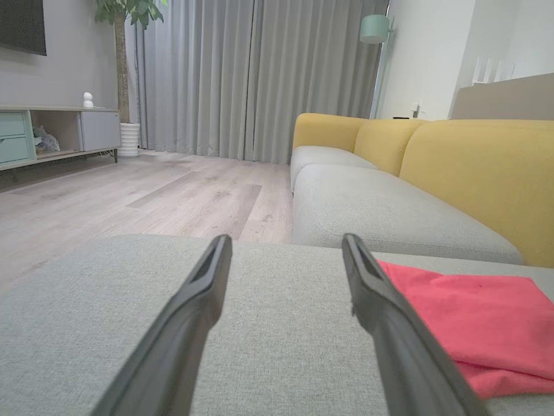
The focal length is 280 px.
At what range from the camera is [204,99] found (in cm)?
354.6

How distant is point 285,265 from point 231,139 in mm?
3440

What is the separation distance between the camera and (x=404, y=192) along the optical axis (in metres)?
1.058

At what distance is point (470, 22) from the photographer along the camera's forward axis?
1.587 m

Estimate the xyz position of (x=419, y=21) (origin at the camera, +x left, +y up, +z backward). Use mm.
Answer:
(-1185, 1555, -2328)

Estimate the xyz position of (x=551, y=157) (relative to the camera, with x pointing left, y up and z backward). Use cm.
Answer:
(-71.1, 13.2, -69.0)

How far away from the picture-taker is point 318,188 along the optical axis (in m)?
1.056

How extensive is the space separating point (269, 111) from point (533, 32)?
2587 millimetres

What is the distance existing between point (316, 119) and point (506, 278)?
2.654 m

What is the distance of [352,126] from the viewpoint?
2.717 metres

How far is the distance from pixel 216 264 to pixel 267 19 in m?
3.868

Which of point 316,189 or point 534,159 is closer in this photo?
point 534,159

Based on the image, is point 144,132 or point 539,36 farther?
point 144,132

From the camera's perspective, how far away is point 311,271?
0.391 m

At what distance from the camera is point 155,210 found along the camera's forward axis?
5.324ft

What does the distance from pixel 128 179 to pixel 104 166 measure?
48.9 cm

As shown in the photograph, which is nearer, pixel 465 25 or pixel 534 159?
pixel 534 159

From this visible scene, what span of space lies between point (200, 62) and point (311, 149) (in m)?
2.033

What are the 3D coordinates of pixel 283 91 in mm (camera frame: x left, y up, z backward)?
(-82, 1420, -3480)

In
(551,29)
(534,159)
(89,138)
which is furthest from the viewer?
(89,138)

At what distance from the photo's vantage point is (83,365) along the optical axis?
226 millimetres

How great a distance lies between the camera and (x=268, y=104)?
352.9cm

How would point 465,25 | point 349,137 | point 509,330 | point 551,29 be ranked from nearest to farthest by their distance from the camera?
point 509,330
point 551,29
point 465,25
point 349,137
